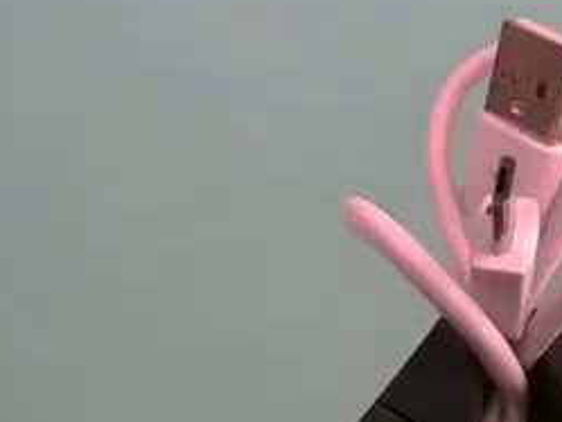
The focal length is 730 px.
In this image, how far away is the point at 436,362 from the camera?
82 mm

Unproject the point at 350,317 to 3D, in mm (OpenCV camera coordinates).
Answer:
(22, 32, 223)

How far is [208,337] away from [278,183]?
0.052 meters

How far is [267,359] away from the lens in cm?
22.7

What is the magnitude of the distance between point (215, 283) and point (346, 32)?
0.285ft

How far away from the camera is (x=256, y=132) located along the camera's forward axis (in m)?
0.232

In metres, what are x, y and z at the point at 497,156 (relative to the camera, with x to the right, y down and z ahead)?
(0.030, -0.008, 0.098)

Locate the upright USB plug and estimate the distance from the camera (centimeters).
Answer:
[502,285], 9.1 centimeters

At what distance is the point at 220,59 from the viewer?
0.235 metres

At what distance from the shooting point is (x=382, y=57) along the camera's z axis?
223 millimetres

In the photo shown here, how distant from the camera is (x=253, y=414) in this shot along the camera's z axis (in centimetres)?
22.7

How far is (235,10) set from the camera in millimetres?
234

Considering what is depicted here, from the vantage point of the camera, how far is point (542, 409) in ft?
0.266
